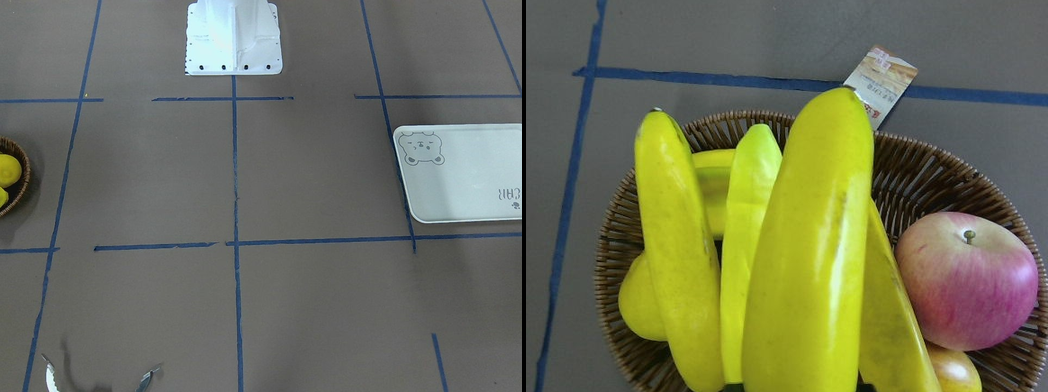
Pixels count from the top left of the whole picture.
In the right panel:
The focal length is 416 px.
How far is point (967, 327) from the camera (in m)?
0.244
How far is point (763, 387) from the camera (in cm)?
12.6
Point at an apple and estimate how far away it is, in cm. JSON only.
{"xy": [968, 279], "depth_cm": 24.2}
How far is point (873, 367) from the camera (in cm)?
23.0
